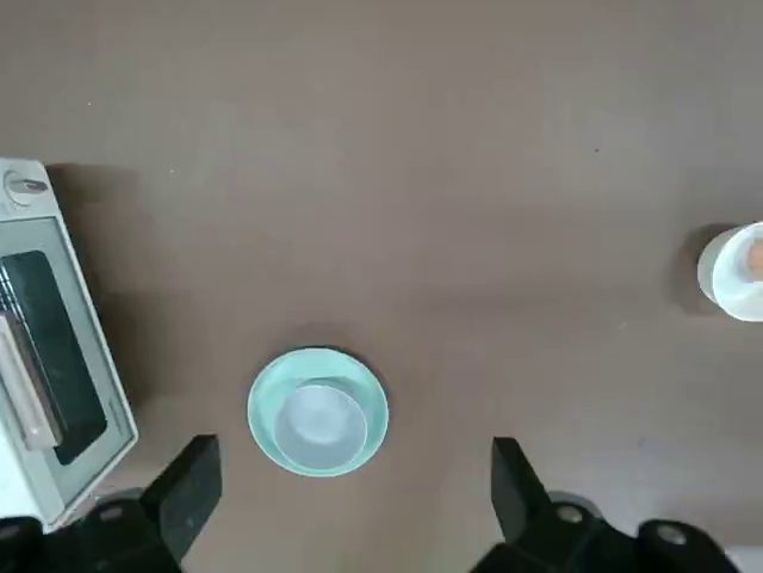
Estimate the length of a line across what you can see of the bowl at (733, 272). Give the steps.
Physical size ≈ 10.2 cm
Opposite edges: (729, 229), (729, 315)
Size in pixels = 315 − 229 = 86 px
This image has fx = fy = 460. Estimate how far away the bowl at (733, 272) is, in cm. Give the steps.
Depth = focal length × physical size ÷ size in pixels = 460 × 10.2 ÷ 86 = 54.6 cm
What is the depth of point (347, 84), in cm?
53.6
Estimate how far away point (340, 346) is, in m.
0.607
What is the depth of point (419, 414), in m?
0.628
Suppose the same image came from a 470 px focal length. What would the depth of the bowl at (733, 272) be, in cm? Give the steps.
Depth = focal length × physical size ÷ size in pixels = 470 × 10.2 ÷ 86 = 55.7 cm
